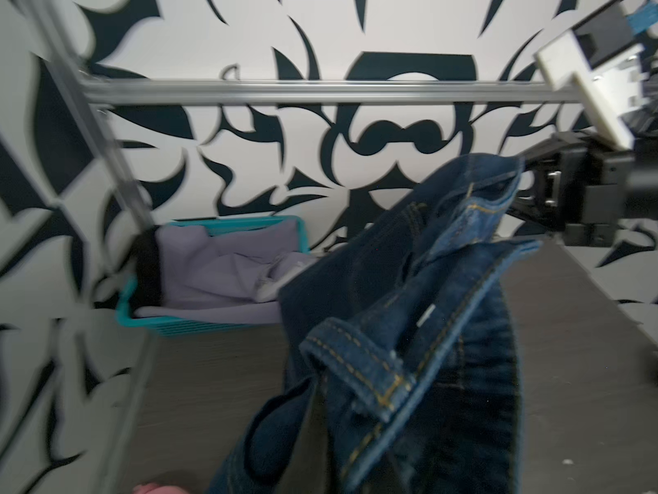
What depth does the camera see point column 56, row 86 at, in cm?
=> 44.7 cm
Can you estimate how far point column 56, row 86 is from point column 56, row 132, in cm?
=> 7.1 cm
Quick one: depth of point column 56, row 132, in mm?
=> 444 mm
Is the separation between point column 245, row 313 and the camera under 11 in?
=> no
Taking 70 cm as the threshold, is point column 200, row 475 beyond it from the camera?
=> no
